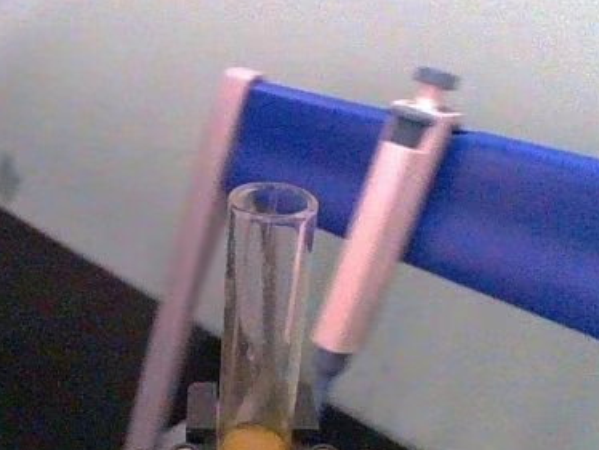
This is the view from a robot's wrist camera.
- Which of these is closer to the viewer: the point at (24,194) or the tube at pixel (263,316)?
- the tube at pixel (263,316)
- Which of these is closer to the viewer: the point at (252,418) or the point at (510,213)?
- the point at (252,418)
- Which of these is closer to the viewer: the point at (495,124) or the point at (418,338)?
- the point at (495,124)
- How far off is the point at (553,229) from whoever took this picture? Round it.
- approximately 11 inches
